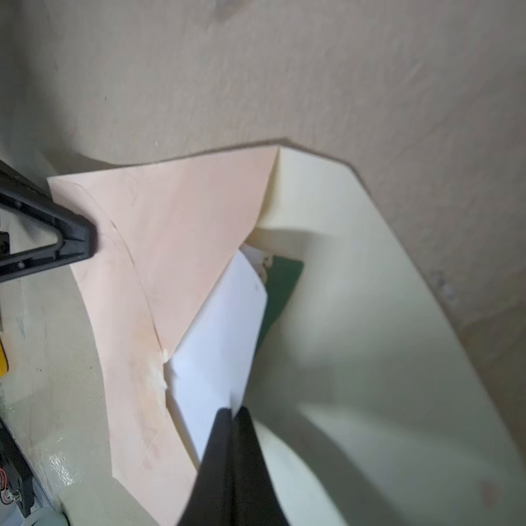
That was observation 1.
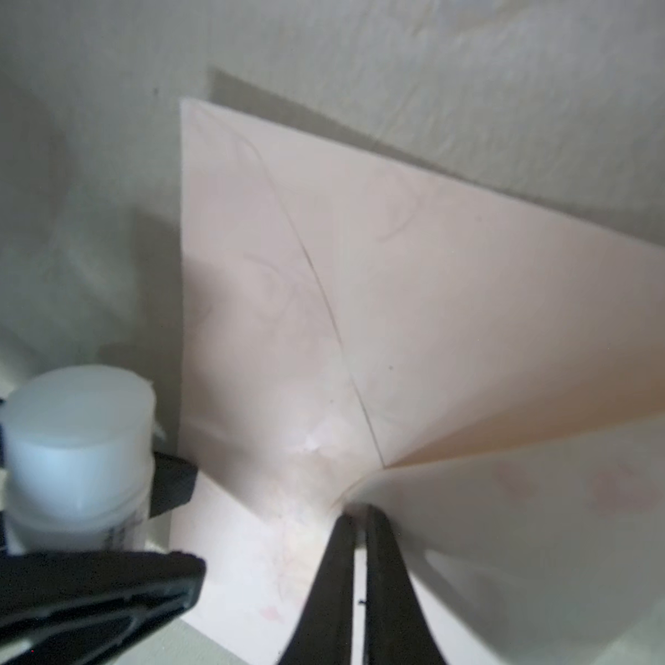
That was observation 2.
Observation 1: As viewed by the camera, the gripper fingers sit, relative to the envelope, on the right.
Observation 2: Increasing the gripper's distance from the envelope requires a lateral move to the left.
